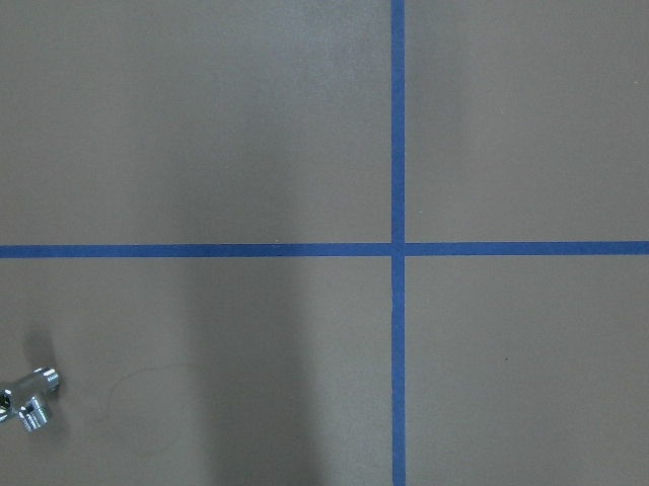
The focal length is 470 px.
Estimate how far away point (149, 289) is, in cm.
36.7
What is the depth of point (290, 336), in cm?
36.3
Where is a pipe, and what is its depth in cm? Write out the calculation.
Position in the image: (24, 400)
Opposite edges: (30, 372), (30, 431)
Size in the image = 431 - 372 = 59 px
Actual size ≈ 4.3 cm
Distance = focal length × actual size / size in the image = 470 × 4.3 / 59 = 34.3 cm
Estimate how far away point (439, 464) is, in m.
0.361
